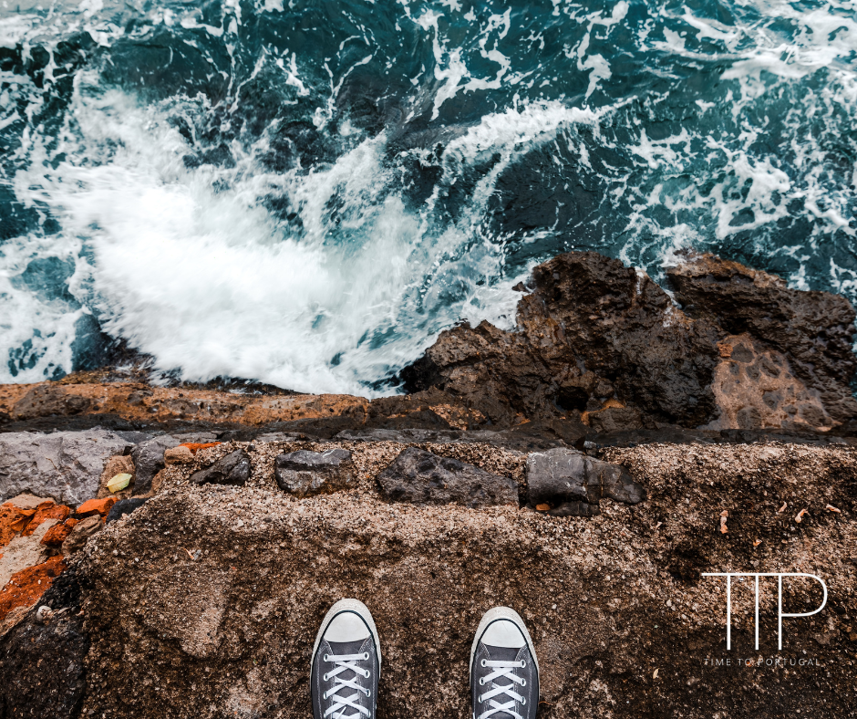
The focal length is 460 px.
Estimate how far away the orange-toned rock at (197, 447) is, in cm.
249.4
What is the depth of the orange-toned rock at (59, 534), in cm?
233.0
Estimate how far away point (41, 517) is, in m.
2.469
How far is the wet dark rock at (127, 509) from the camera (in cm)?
224.6
